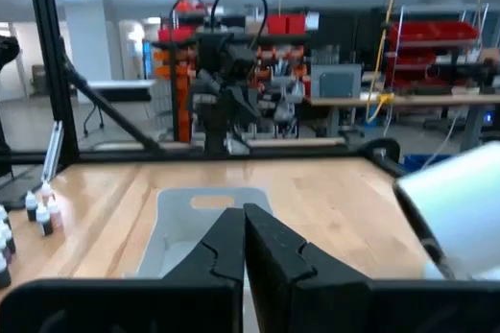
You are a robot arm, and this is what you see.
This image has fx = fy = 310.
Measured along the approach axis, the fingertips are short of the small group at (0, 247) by twenty-three centimetres.
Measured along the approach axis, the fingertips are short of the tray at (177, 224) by twenty-seven centimetres.
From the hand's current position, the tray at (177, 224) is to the left.
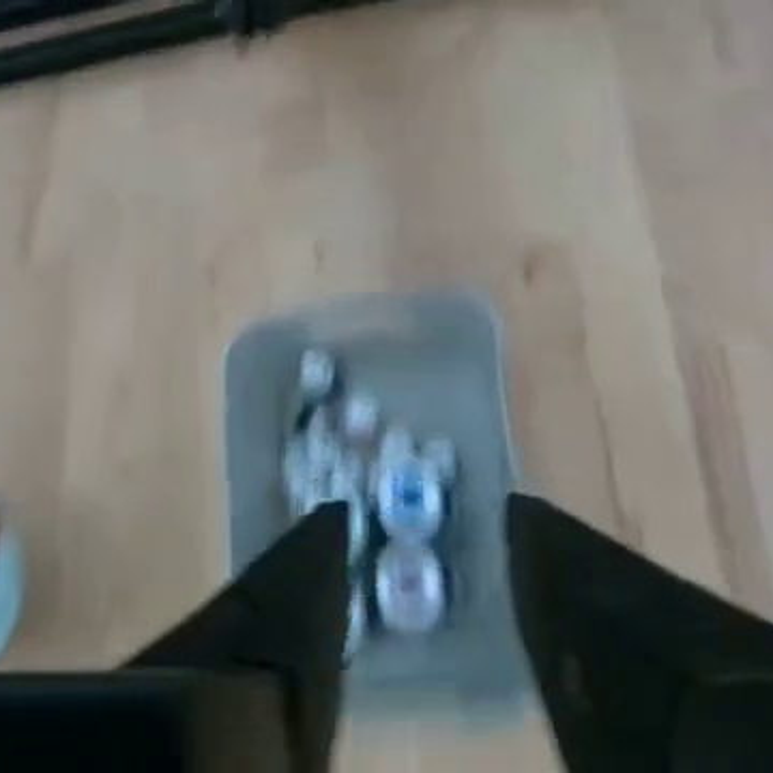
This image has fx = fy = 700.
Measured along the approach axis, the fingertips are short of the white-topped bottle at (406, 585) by twenty-one centimetres.
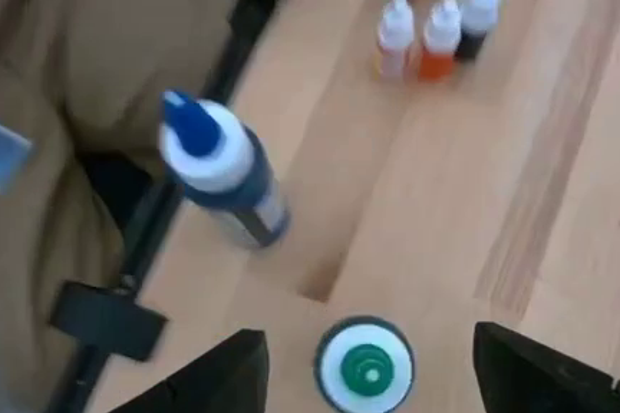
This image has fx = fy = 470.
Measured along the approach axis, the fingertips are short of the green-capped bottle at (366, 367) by two centimetres.
